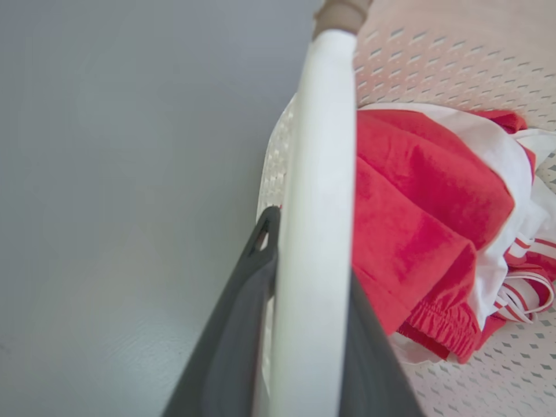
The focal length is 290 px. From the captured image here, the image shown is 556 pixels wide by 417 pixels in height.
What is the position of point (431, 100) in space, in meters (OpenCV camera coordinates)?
(0.101, -0.071, 0.180)

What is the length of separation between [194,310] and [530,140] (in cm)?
26.6

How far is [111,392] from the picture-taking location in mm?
188

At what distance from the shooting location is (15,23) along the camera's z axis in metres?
0.153

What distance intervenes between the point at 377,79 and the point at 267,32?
8.8 centimetres

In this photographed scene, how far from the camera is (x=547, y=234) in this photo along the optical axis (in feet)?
0.657

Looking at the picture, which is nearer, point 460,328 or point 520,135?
point 460,328

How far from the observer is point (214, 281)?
0.200 meters

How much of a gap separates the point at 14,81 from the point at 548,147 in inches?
14.00

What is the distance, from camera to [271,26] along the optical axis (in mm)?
195

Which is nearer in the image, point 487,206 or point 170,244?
point 487,206

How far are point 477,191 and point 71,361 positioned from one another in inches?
10.26

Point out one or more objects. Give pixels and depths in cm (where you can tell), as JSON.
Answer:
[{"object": "white handle", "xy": [319, 144]}, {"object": "clothes", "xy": [423, 220], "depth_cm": 13.6}]

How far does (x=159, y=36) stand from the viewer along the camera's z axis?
175 millimetres

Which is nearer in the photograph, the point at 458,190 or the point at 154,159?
the point at 458,190

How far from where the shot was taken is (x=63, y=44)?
16.1 cm

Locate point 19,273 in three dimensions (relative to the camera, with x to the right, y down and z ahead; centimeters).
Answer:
(-15.3, 3.8, 16.6)

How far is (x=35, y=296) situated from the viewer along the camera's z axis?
0.555 feet
